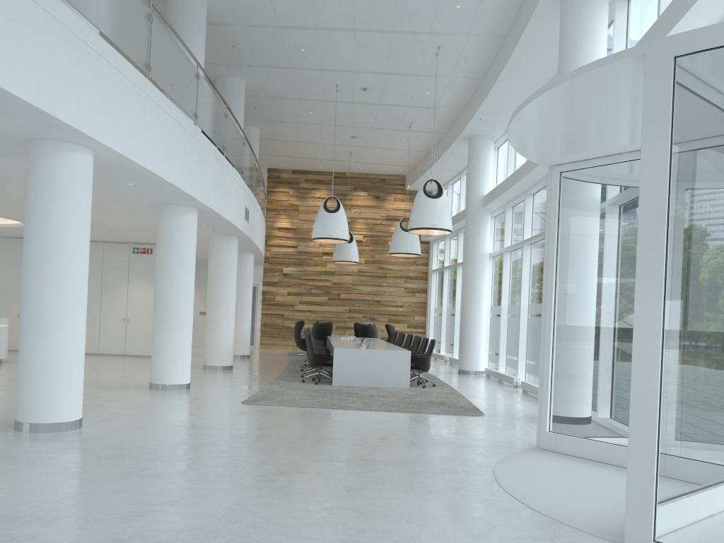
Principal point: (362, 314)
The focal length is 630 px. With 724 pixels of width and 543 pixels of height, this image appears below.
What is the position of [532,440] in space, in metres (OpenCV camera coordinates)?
(2.00, 1.48, 7.39)

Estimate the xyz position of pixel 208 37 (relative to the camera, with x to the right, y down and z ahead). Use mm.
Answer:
(-3010, -5438, 12274)

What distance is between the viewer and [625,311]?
6.24m

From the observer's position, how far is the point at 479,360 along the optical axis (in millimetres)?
16055

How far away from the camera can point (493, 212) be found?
16.5 metres

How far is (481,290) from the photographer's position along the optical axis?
16.1 m

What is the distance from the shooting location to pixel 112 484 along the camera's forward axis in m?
4.82

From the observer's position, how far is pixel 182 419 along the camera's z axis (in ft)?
25.5

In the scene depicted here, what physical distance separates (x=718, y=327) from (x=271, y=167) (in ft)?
68.9

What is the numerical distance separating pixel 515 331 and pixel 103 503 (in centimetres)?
1163

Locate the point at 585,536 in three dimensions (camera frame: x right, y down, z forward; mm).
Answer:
(1465, 1454, 4104)

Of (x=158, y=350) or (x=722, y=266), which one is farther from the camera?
(x=158, y=350)

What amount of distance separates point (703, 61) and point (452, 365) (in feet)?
50.8

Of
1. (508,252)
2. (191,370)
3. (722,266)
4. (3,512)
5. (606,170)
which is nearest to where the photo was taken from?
(722,266)

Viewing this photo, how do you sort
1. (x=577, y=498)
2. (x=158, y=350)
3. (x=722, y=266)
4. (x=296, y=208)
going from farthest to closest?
(x=296, y=208)
(x=158, y=350)
(x=577, y=498)
(x=722, y=266)

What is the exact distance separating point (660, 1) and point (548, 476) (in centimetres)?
577

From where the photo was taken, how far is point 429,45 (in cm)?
1221

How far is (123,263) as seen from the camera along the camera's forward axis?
16963mm

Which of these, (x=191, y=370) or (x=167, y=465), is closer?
(x=167, y=465)

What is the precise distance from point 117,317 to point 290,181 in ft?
29.5

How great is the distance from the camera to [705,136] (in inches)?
146

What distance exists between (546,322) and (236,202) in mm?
7801

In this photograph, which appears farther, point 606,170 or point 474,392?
point 474,392
